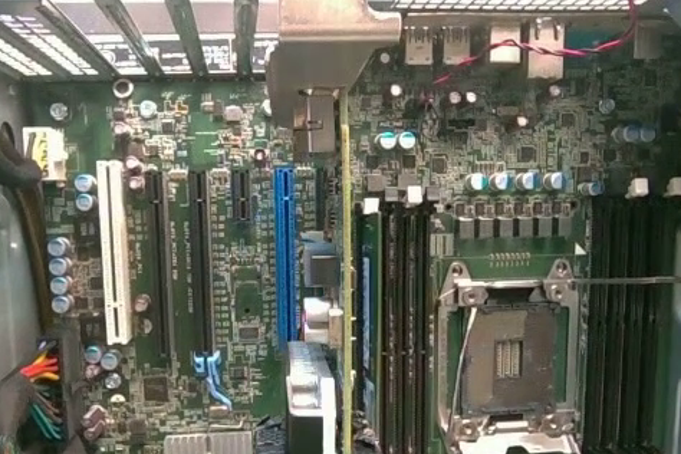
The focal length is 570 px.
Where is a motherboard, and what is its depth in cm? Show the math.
Position in the image: (190, 213)
Edges: (50, 265), (663, 294)
Size in the image = sqrt((663 - 50)^2 + (294 - 265)^2) = 614 px
Real size ≈ 31.3 cm
Distance = focal length * real size / size in the image = 570 * 31.3 / 614 = 29.1 cm
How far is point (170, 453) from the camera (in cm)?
28.6
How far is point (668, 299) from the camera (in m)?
0.30
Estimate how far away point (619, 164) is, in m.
0.29
